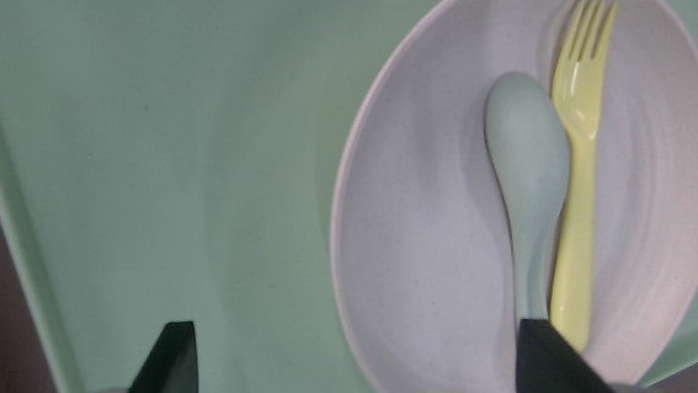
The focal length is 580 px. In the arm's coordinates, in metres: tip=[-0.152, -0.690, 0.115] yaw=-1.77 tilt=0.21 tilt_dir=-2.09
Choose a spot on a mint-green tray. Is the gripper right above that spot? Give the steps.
Mint-green tray: pixel (165, 65)
Where the gripper would land: (310, 247)
Error right in the image ≈ -0.049 m
Error up in the image ≈ 0.073 m
Image right, in the arm's axes = (cos(yaw), sin(yaw)) = (cos(-1.77), sin(-1.77)) = (-0.198, -0.980)
Image up, in the arm's axes = (-sin(yaw), cos(yaw)) = (0.980, -0.198)
Move = error right × image right + error up × image up = -0.049 × (-0.198, -0.980) + 0.073 × (0.980, -0.198) = (0.081, 0.034) m
New position = tip + move = (-0.152, -0.690) + (0.081, 0.034) = (-0.071, -0.656) m
Distance to move = √(0.081² + 0.034²) = 0.088 m
Lined up (within 0.02 m)? 0.088 ≥ 0.02, so no
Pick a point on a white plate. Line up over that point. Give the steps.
White plate: pixel (420, 237)
Where the gripper would land: (310, 247)
Error right in the image ≈ 0.048 m
Error up in the image ≈ -0.001 m
Image right, in the arm's axes = (cos(yaw), sin(yaw)) = (cos(-1.77), sin(-1.77)) = (-0.198, -0.980)
Image up, in the arm's axes = (-sin(yaw), cos(yaw)) = (0.980, -0.198)
Move = error right × image right + error up × image up = 0.048 × (-0.198, -0.980) + (-0.001) × (0.980, -0.198) = (-0.010, -0.047) m
New position = tip + move = (-0.152, -0.690) + (-0.010, -0.047) = (-0.162, -0.737) m
Distance to move = √((-0.010)² + (-0.047)²) = 0.048 m
Already lined up (within 0.02 m)? 0.048 ≥ 0.02, so no
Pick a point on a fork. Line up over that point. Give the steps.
Fork: pixel (576, 93)
Where the gripper would land: (310, 247)
Error right in the image ≈ 0.116 m
Error up in the image ≈ 0.056 m
Image right, in the arm's axes = (cos(yaw), sin(yaw)) = (cos(-1.77), sin(-1.77)) = (-0.198, -0.980)
Image up, in the arm's axes = (-sin(yaw), cos(yaw)) = (0.980, -0.198)
Move = error right × image right + error up × image up = 0.116 × (-0.198, -0.980) + 0.056 × (0.980, -0.198) = (0.032, -0.125) m
New position = tip + move = (-0.152, -0.690) + (0.032, -0.125) = (-0.120, -0.815) m
Distance to move = √(0.032² + (-0.125)²) = 0.129 m
Already lined up (within 0.02 m)? 0.129 ≥ 0.02, so no
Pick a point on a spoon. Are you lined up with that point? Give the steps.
Spoon: pixel (523, 132)
Where the gripper would land: (310, 247)
Error right in the image ≈ 0.087 m
Error up in the image ≈ 0.042 m
Image right, in the arm's axes = (cos(yaw), sin(yaw)) = (cos(-1.77), sin(-1.77)) = (-0.198, -0.980)
Image up, in the arm's axes = (-sin(yaw), cos(yaw)) = (0.980, -0.198)
Move = error right × image right + error up × image up = 0.087 × (-0.198, -0.980) + 0.042 × (0.980, -0.198) = (0.024, -0.094) m
New position = tip + move = (-0.152, -0.690) + (0.024, -0.094) = (-0.128, -0.784) m
Distance to move = √(0.024² + (-0.094)²) = 0.097 m
Lined up (within 0.02 m)? 0.097 ≥ 0.02, so no
